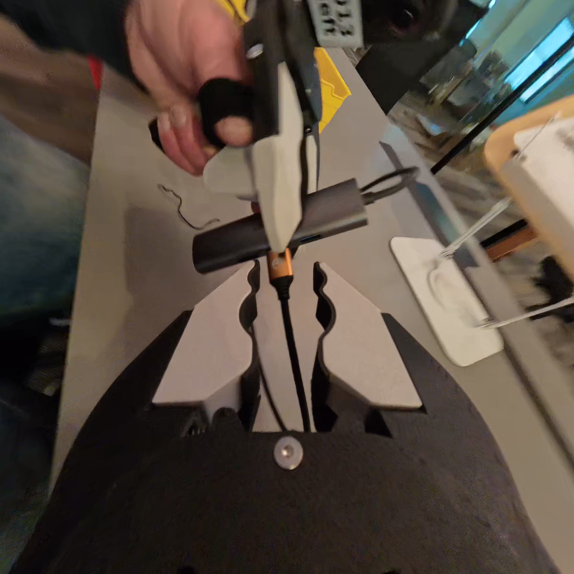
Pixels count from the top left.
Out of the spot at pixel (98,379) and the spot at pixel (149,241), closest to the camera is the spot at pixel (98,379).
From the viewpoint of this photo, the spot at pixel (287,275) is 138 millimetres away.
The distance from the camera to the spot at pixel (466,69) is 4363 millimetres.
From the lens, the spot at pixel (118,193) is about 237 millimetres away.
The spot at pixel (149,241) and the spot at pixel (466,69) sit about 6619 millimetres from each other.
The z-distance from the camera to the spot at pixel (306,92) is 147 millimetres.
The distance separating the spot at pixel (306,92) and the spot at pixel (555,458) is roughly 556 millimetres.
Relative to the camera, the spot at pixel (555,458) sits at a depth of 343 millimetres.
